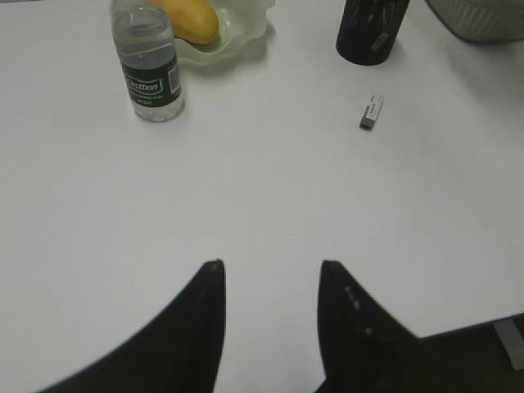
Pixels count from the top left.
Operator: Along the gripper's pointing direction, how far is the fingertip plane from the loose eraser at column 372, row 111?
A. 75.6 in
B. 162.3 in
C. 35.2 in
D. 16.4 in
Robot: D
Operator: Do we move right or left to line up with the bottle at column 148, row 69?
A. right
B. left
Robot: B
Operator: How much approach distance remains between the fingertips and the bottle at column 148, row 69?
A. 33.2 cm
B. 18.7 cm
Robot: A
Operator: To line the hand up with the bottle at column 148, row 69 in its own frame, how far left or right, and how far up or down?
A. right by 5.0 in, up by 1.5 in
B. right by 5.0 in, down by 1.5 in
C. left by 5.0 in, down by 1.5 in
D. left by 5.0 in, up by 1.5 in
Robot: D
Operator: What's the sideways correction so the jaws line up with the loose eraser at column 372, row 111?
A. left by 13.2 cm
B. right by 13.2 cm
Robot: B
